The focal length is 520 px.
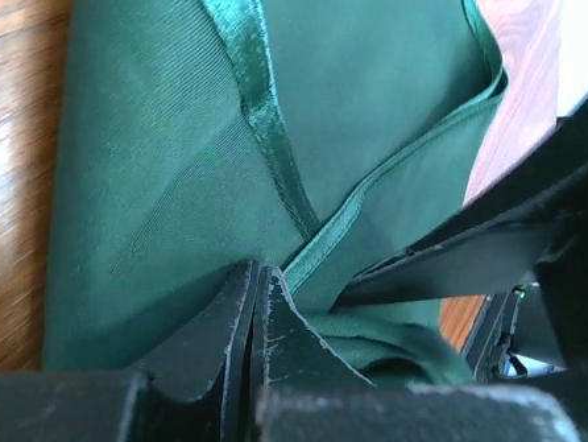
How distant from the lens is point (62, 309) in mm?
101

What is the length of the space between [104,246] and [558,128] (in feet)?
0.427

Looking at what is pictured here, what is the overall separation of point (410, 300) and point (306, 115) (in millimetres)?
80

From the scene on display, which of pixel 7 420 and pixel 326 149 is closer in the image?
pixel 7 420

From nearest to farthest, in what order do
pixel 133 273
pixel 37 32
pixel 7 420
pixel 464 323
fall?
pixel 7 420 < pixel 37 32 < pixel 133 273 < pixel 464 323

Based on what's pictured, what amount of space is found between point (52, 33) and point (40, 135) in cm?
1.9

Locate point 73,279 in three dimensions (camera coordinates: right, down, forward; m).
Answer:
(-0.044, 0.011, 0.101)

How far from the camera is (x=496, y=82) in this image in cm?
28.5

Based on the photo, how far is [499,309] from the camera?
1.412 feet

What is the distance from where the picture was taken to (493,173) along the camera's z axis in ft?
1.241

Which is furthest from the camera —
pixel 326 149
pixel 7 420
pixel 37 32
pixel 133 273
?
pixel 326 149

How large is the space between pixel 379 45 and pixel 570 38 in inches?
19.47

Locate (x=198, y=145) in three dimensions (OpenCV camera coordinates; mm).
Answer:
(-23, -18, 123)

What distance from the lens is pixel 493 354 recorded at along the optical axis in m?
0.428

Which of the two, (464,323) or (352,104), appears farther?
(464,323)

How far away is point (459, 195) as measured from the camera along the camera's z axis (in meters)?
0.295

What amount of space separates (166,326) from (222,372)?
0.051 m

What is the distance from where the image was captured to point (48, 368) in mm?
102

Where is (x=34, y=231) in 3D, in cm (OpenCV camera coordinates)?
(-5.0, 0.2, 9.9)

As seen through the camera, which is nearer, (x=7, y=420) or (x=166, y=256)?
(x=7, y=420)

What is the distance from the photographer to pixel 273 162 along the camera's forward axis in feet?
0.488

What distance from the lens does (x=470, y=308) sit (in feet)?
1.279
